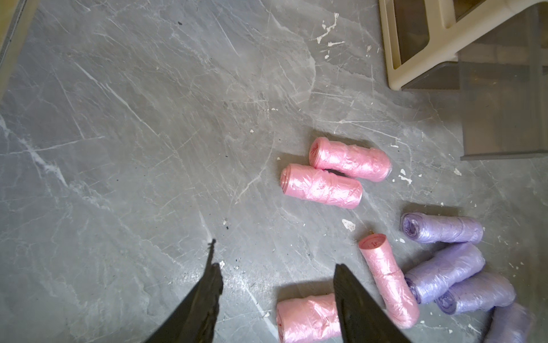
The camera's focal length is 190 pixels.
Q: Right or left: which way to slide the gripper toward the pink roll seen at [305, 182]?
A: right
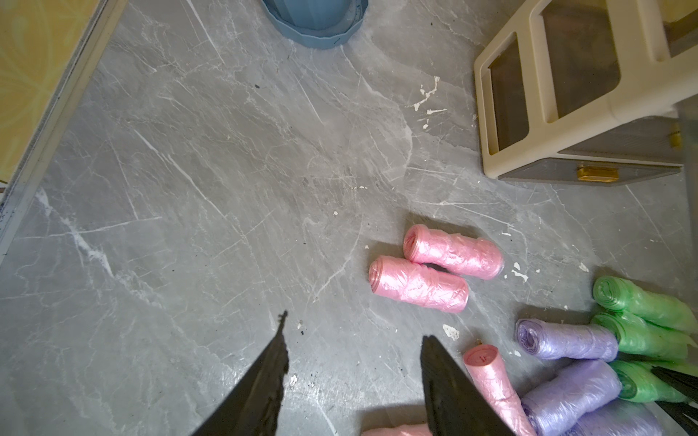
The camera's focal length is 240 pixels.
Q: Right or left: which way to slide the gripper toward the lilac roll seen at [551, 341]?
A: right
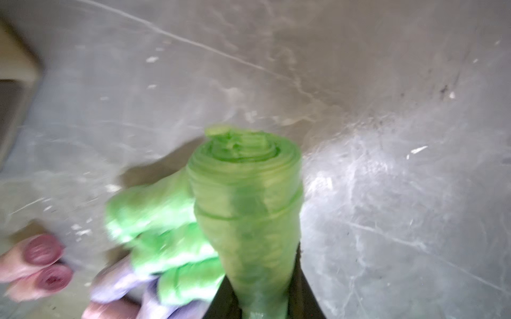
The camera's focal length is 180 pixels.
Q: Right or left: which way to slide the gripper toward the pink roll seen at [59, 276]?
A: left
